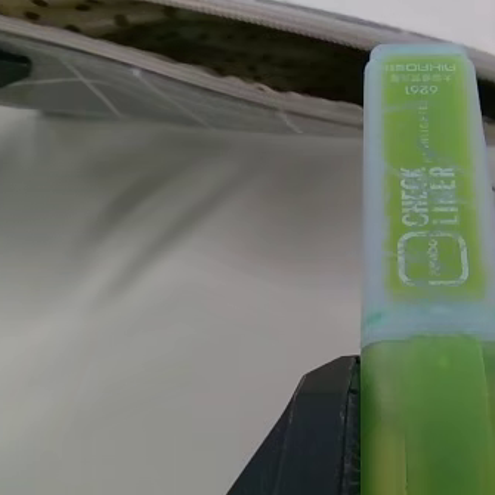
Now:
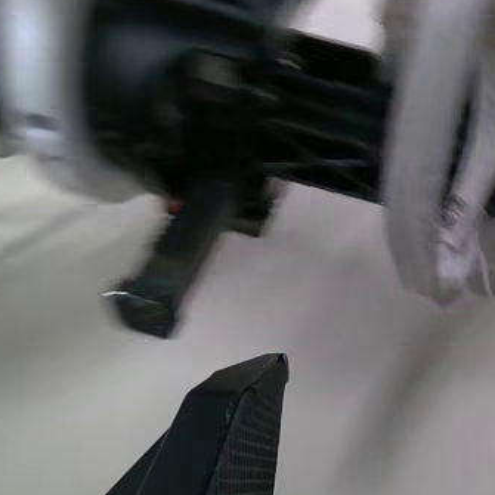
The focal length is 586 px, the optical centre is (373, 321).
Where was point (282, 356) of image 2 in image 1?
on the gripper
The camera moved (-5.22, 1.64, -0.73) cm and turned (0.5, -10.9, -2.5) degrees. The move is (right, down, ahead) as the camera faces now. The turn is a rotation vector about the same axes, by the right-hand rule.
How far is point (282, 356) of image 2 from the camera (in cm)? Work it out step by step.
Same point in image 1: it moves with the camera, so can't triangulate
Depth ≈ 10.7 cm
